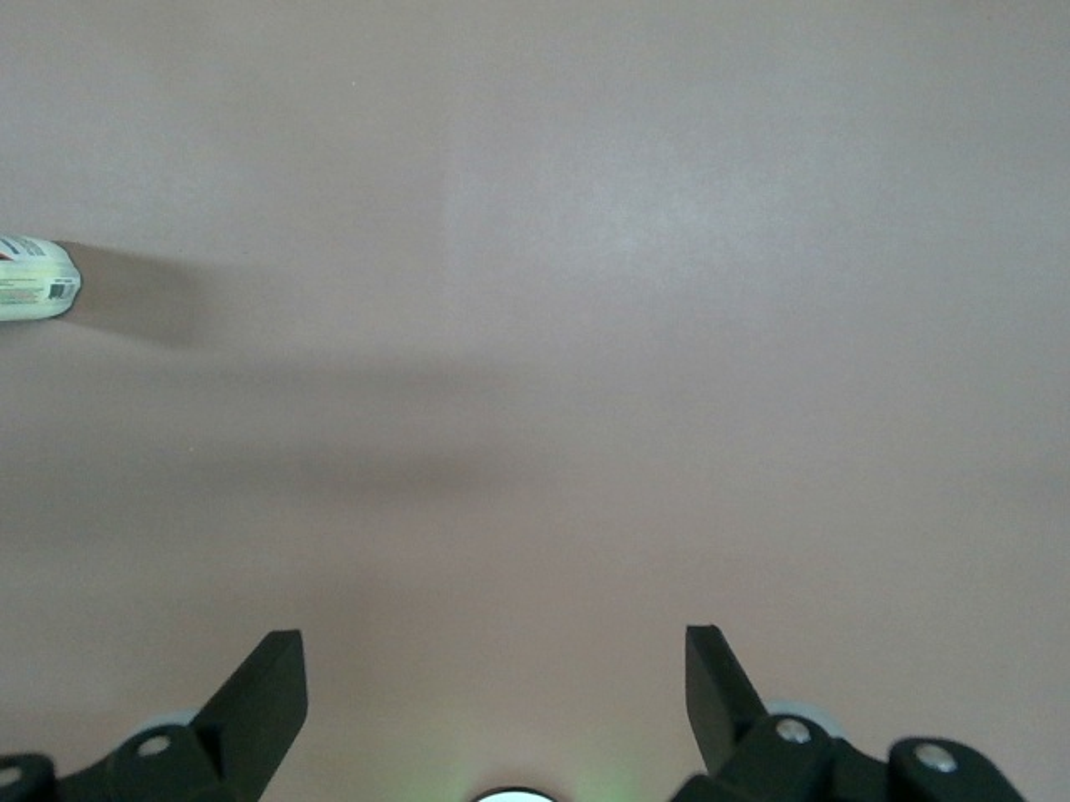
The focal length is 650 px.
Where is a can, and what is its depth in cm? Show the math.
Position in the image: (37, 278)
Opposite edges: (40, 239), (40, 319)
Span in the image = 319 - 239 = 80 px
Actual span ≈ 7.0 cm
Depth = focal length * actual span / span in the image = 650 * 7.0 / 80 = 56.9 cm
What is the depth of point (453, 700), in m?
0.68
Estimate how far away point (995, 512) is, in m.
0.64
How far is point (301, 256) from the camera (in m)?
0.60
